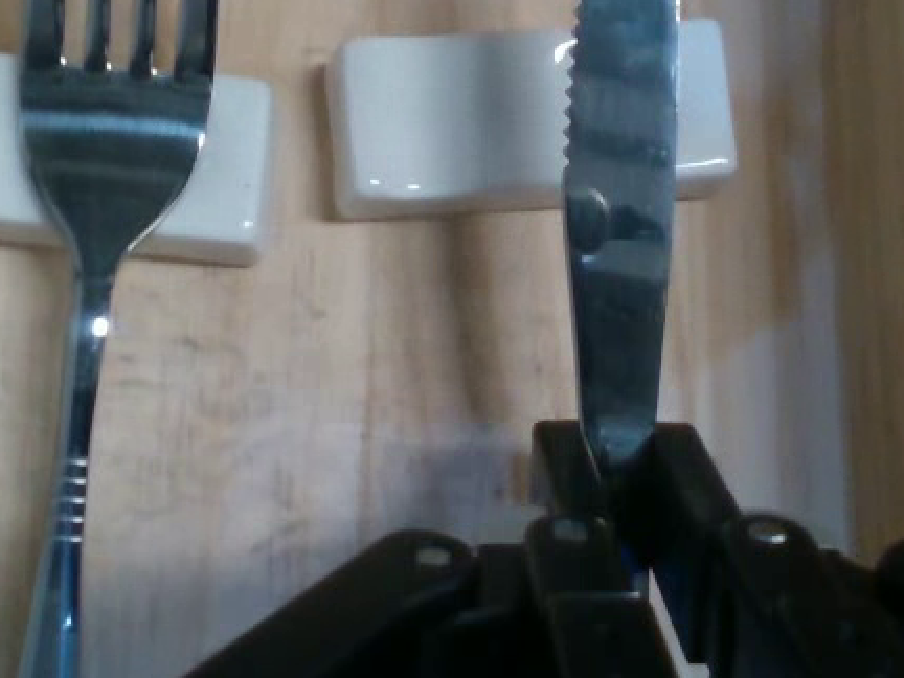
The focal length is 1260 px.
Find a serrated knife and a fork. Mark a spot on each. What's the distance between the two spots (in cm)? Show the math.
Serrated knife: pixel (622, 143), depth ≈ 17.3 cm
Fork: pixel (105, 143), depth ≈ 21.6 cm
Difference across the image ≈ 8.0 cm
Depth difference = 21.6 − 17.3 = 4.3 cm
Straight-line distance = √(difference across the image² + depth difference²) = √(8.0² + 4.3²) = 9.1 cm
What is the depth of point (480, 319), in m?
0.240
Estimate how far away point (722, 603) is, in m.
0.137
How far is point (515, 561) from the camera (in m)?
0.142
